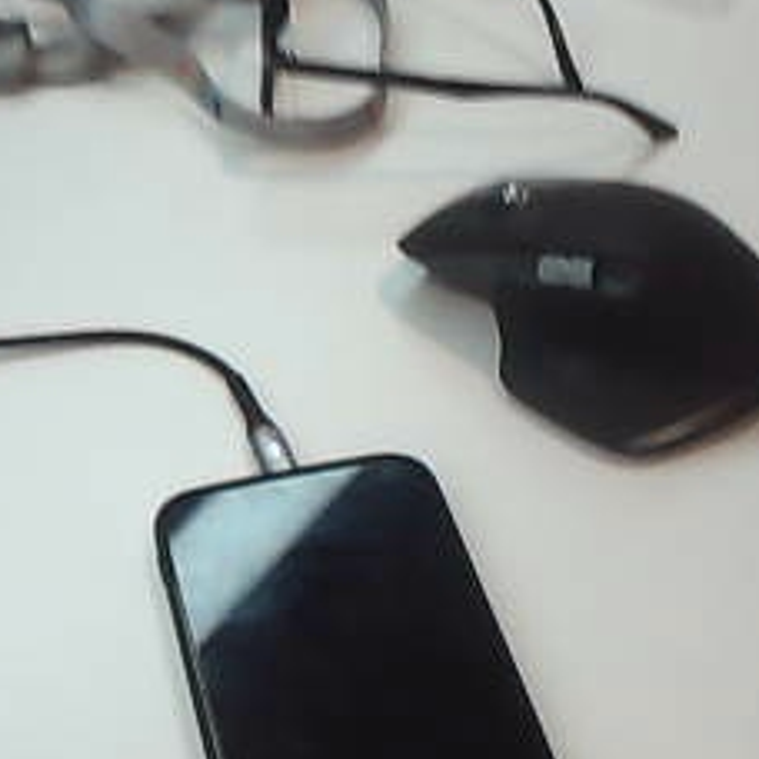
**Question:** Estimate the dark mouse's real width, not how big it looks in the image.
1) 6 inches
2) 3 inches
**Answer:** 2) 3 inches

